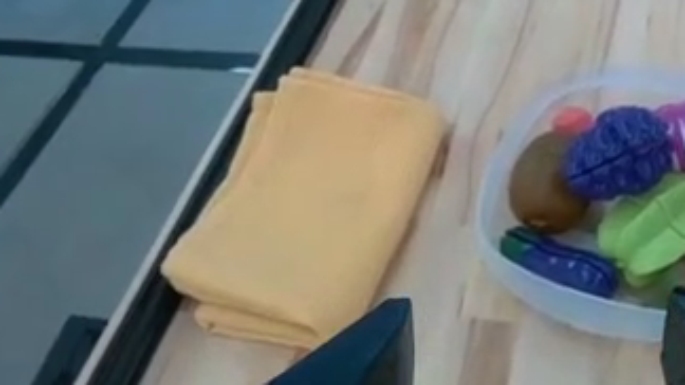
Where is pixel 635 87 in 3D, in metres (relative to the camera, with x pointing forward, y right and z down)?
(0.459, 0.207, -0.075)

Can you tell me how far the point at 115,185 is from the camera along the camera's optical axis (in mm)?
1857

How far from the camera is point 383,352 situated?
84 millimetres

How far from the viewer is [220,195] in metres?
0.48

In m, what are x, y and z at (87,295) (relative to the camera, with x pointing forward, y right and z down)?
(1.656, -0.558, 0.231)

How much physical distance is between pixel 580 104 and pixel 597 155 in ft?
0.43

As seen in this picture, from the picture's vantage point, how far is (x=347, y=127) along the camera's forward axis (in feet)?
1.58

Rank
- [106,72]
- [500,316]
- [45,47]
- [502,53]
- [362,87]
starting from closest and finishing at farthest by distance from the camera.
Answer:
1. [500,316]
2. [362,87]
3. [502,53]
4. [106,72]
5. [45,47]

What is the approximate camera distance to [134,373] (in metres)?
0.45

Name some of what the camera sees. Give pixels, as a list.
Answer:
- tupperware (645, 301)

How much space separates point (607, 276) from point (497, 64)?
223mm

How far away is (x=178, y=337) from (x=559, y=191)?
0.849 ft

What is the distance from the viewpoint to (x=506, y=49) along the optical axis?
0.52 m

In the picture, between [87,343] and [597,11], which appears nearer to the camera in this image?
[597,11]

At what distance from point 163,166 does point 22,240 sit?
37.9cm

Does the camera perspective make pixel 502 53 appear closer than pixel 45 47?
Yes

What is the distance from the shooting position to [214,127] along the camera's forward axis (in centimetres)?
187.0

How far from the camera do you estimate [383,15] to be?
59.3 cm
